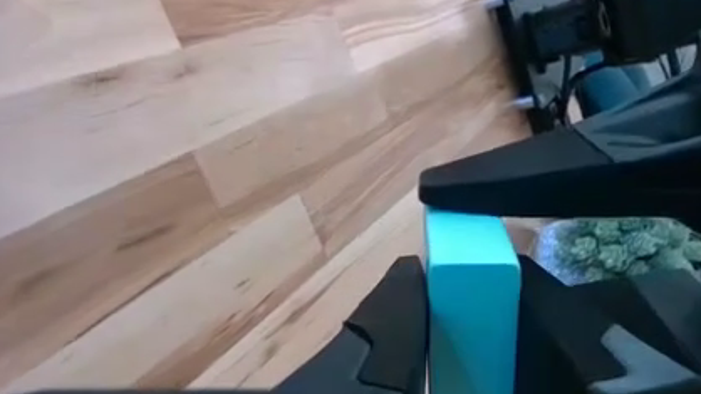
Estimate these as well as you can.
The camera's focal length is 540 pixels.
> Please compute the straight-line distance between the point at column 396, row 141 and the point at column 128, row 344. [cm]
21.8
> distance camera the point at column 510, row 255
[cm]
8.8
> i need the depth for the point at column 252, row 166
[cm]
27.9
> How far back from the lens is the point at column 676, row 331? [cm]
13.2
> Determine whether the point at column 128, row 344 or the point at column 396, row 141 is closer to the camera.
point at column 128, row 344
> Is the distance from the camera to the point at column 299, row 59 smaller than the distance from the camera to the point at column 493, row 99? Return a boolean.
True
